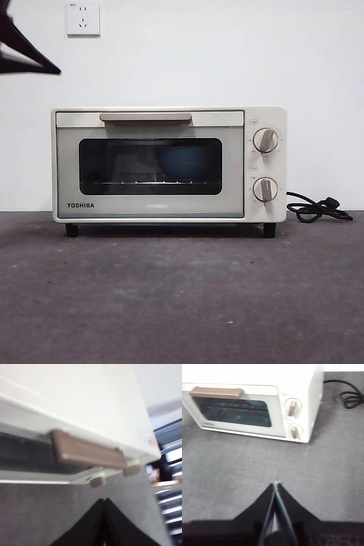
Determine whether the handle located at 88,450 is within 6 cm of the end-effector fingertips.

No

